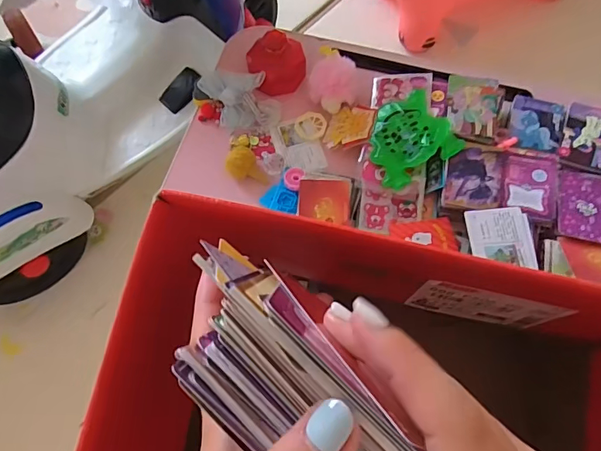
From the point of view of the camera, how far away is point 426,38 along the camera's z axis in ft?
3.146

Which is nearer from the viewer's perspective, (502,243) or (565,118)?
(502,243)

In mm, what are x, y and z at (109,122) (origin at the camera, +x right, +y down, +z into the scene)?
(-336, -180, 774)

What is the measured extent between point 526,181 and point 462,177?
0.246 feet

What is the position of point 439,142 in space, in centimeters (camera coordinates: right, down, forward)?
(16.9, -10.1, 56.5)

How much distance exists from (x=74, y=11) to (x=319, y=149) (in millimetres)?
841

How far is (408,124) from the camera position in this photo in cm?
57.6

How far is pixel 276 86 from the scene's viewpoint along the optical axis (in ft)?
2.047

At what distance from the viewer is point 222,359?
14.8cm

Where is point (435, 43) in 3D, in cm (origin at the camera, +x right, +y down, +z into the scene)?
(27.9, -38.1, 96.8)

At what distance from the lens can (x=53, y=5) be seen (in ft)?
3.442

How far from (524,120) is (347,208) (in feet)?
0.847

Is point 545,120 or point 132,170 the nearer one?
point 545,120

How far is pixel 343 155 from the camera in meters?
0.595

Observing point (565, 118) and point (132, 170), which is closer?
point (565, 118)

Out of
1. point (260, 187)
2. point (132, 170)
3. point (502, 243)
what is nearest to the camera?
point (502, 243)

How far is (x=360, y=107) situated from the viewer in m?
0.614

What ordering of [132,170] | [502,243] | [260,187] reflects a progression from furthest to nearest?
[132,170], [260,187], [502,243]

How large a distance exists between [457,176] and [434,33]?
53.2 centimetres

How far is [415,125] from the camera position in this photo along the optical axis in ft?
1.884

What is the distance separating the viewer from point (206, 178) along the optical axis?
62.7cm

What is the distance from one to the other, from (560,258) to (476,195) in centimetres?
11.3

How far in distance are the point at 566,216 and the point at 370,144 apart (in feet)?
0.789
